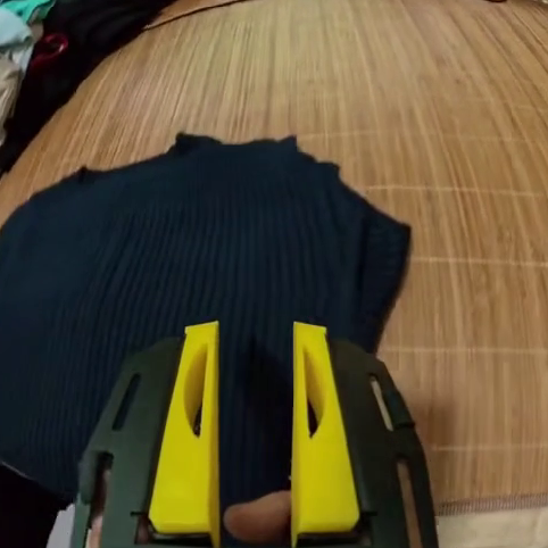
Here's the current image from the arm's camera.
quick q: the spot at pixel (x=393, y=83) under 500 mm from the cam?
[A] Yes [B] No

A

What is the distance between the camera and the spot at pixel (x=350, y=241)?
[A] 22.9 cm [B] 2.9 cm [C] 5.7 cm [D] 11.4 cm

A

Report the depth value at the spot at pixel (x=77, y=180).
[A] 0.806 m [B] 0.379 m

B

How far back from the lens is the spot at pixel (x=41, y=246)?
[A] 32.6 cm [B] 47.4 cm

A

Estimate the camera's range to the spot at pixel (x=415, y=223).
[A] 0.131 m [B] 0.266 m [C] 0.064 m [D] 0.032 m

B

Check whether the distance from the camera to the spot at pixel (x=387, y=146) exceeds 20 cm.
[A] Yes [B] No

A

